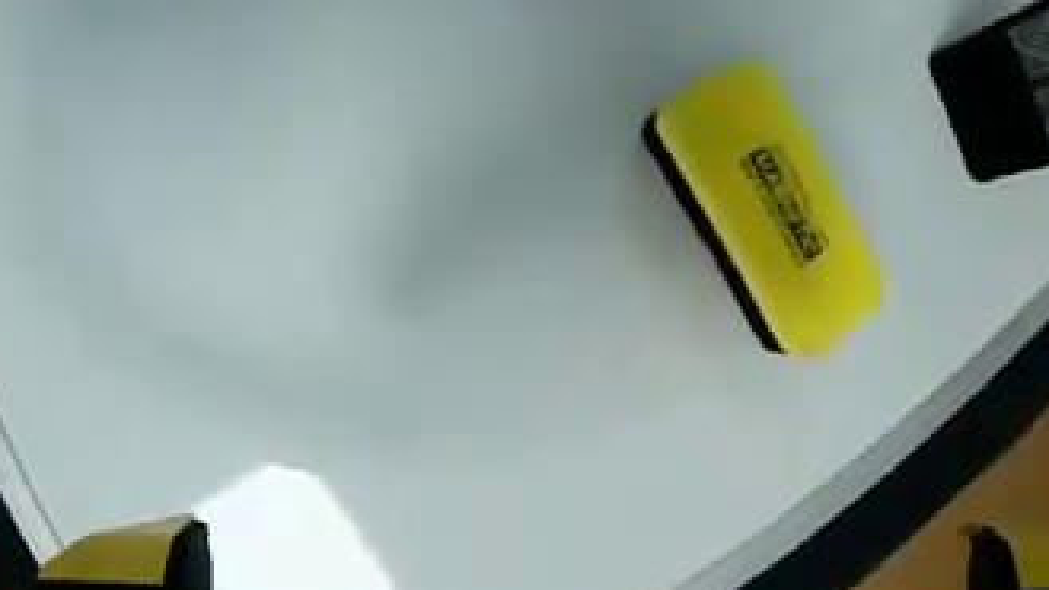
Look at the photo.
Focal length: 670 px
Figure out the length of the yellow magnetic eraser at pixel (747, 173).
(1) 12.0 inches (2) 4.4 inches (3) 19.8 inches (4) 7.2 inches
Answer: (2) 4.4 inches
